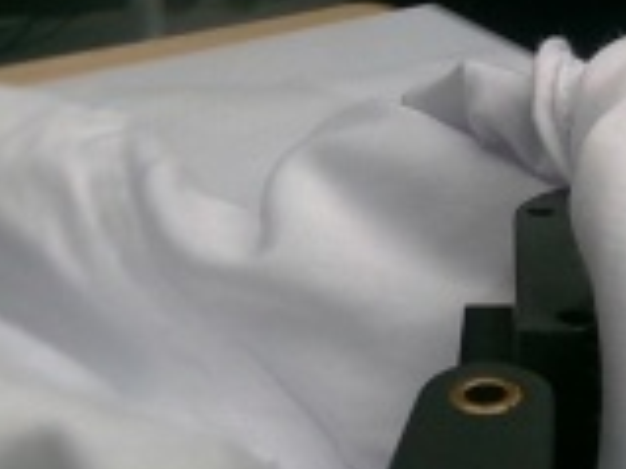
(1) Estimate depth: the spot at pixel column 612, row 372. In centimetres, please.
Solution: About 7.6 centimetres.
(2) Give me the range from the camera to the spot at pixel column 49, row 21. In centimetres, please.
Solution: About 180.7 centimetres from the camera.
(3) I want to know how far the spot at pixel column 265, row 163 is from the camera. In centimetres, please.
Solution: Estimated at 42.6 centimetres.
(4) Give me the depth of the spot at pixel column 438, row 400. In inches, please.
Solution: Maybe 2.8 inches.
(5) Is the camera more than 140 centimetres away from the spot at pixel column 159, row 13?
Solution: Yes
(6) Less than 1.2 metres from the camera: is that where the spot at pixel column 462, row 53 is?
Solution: Yes
